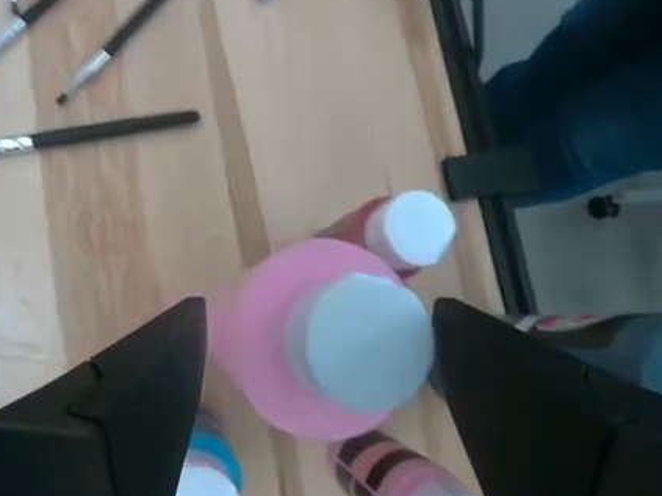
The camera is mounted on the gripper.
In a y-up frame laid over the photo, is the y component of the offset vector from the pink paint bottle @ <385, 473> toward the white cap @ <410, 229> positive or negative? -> positive
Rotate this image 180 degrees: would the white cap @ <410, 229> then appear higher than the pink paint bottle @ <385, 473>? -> no
